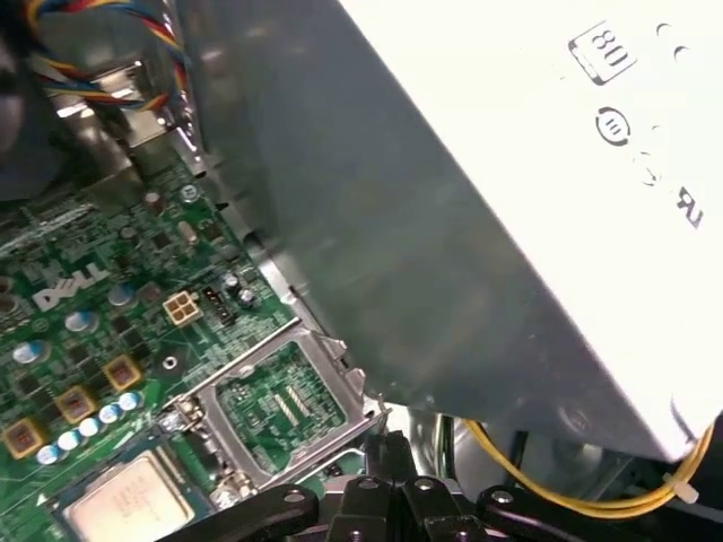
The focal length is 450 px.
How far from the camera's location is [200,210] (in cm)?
19.0

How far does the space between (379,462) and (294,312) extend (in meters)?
0.08

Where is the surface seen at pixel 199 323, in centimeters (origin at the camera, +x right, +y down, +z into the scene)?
(-6.6, 1.9, 18.0)

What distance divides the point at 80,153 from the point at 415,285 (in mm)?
102

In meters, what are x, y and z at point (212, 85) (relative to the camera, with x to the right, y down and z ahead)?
(-0.043, -0.055, 0.127)

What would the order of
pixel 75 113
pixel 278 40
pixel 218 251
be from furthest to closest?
pixel 218 251, pixel 75 113, pixel 278 40

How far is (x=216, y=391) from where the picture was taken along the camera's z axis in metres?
0.17

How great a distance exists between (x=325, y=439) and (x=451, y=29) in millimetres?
142

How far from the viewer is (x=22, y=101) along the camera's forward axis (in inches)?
4.19

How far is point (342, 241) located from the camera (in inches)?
4.49

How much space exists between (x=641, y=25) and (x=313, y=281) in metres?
0.12

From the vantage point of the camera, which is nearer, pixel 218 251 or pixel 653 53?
pixel 653 53

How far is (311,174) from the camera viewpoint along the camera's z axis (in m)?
0.10

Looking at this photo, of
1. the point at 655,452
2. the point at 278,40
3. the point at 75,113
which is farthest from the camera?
the point at 75,113

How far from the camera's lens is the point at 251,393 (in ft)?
0.59

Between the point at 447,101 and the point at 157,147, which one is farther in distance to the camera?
the point at 157,147

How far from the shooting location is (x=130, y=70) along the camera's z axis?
155 millimetres

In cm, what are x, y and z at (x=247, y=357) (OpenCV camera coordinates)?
(-4.5, 3.2, 17.6)

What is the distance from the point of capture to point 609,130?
0.07 metres

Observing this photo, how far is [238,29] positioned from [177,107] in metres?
0.10

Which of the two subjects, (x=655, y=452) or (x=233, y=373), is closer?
(x=655, y=452)

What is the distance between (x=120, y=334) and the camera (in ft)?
0.56

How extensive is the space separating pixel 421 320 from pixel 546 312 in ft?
0.14
